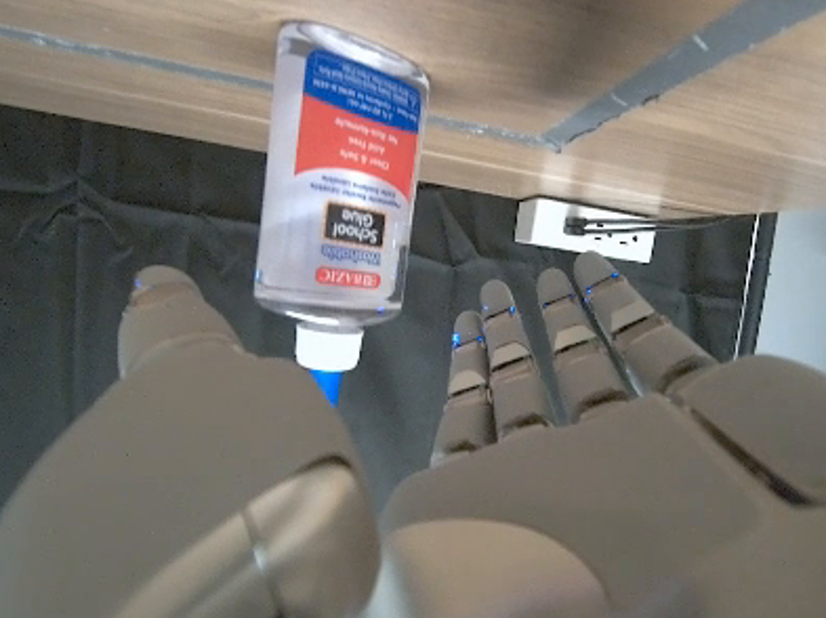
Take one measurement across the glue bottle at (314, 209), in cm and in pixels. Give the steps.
Real size ≈ 5.6 cm
Edges: (263, 205), (409, 219)
Apparent size = √((409 - 263)² + (219 - 205)²) = 147 px
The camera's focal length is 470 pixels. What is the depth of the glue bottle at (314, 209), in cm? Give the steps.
Distance from the camera = focal length × real size / apparent size = 470 × 5.6 / 147 = 17.9 cm
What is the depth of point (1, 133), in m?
0.469
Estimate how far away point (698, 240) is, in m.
0.563
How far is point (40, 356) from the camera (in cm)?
50.4
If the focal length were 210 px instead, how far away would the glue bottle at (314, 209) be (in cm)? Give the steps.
Distance from the camera = focal length × real size / apparent size = 210 × 5.6 / 147 = 8.0 cm
